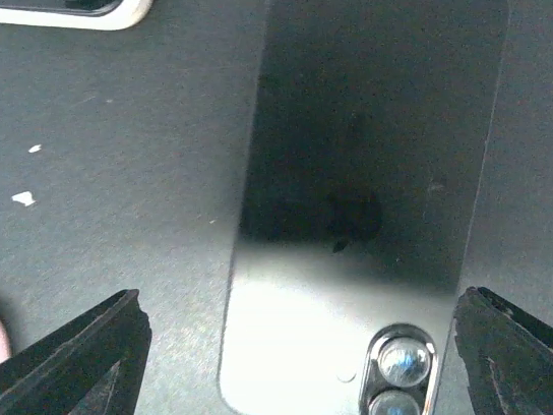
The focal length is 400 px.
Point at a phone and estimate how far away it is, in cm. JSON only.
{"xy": [379, 74], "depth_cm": 11.9}
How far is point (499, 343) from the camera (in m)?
0.075
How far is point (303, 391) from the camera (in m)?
0.129
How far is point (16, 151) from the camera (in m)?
0.136
